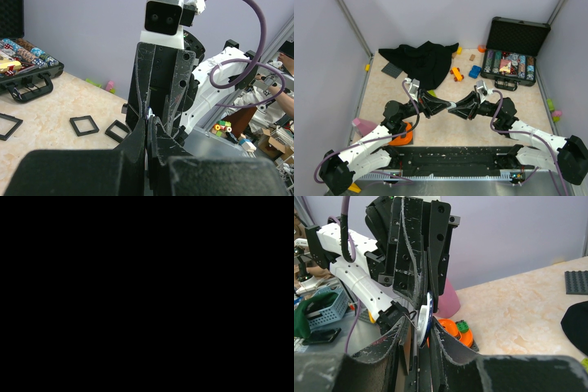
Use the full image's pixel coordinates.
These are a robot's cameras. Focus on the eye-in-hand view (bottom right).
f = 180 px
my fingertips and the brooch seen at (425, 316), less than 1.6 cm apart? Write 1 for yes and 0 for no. 0
